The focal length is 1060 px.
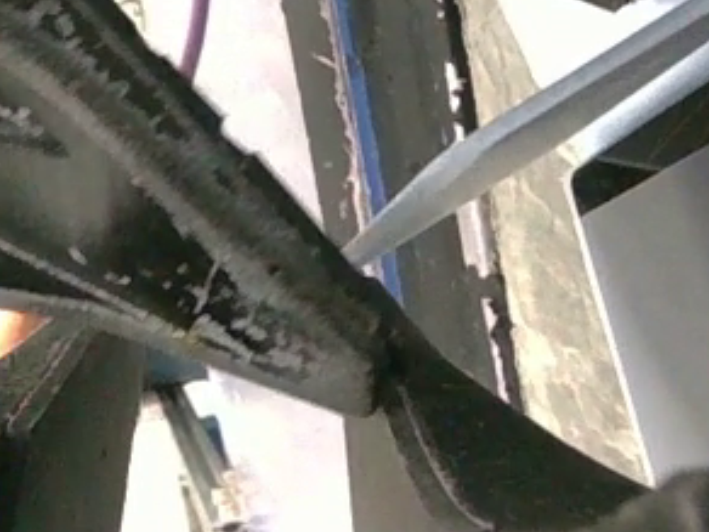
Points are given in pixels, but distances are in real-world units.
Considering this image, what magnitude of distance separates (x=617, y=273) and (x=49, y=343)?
0.345ft

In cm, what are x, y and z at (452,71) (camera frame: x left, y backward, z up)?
(-2.1, -23.0, 4.3)

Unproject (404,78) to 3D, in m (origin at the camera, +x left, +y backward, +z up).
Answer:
(-0.012, -0.255, 0.046)

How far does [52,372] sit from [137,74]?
0.112 feet

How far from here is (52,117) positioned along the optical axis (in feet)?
0.285

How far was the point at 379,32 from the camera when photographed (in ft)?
0.867

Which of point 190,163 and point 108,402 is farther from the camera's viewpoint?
point 108,402

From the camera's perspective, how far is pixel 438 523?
64 mm

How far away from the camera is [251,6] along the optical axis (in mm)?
386

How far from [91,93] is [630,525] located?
57 mm

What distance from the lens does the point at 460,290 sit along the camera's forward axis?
0.841 ft

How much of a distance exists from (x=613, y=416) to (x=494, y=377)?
52 mm

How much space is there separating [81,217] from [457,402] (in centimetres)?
3.8

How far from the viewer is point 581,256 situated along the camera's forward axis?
0.637 feet

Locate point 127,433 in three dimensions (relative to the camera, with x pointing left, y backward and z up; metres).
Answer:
(0.028, -0.131, -0.020)

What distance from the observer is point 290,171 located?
38.3cm

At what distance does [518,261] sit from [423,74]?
0.052 m

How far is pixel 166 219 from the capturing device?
0.295 feet

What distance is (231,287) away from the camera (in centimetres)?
9.2
